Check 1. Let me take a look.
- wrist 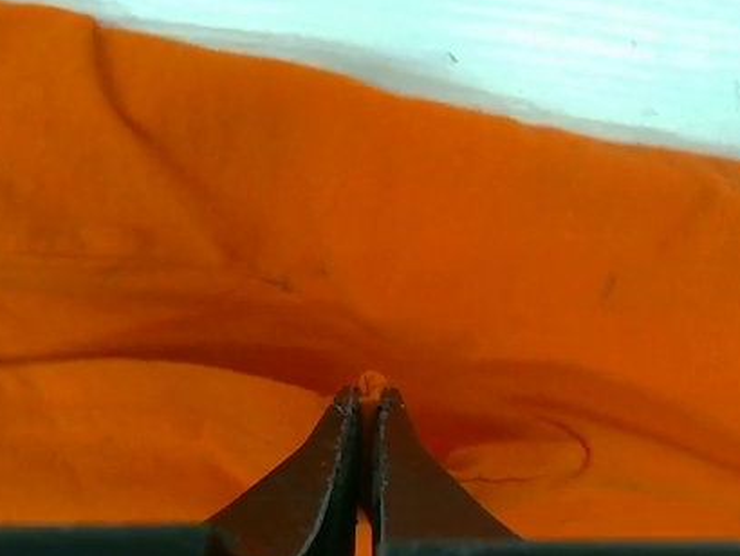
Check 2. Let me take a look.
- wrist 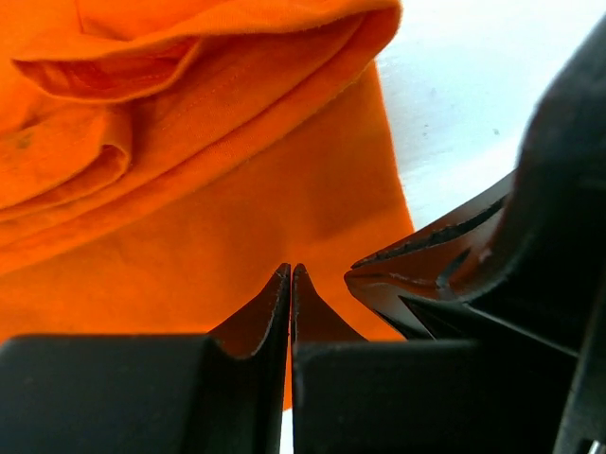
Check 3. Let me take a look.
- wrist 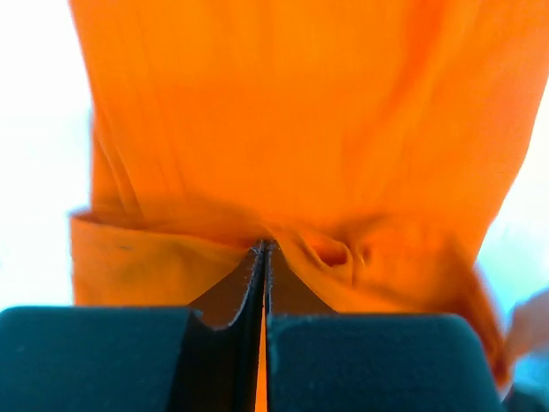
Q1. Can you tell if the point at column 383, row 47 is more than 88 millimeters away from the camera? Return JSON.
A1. {"result": true}

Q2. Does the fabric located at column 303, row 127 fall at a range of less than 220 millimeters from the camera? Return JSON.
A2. {"result": true}

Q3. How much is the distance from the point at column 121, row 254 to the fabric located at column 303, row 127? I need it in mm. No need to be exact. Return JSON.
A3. {"result_mm": 92}

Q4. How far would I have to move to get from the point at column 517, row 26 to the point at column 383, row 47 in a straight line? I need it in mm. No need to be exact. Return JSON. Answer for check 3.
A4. {"result_mm": 60}

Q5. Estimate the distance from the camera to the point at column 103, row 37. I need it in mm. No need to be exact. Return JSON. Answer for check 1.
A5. {"result_mm": 172}

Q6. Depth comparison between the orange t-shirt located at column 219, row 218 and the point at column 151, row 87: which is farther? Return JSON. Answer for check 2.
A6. {"result": "orange t-shirt located at column 219, row 218"}

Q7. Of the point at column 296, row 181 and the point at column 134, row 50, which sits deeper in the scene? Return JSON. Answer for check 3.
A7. {"result": "point at column 296, row 181"}

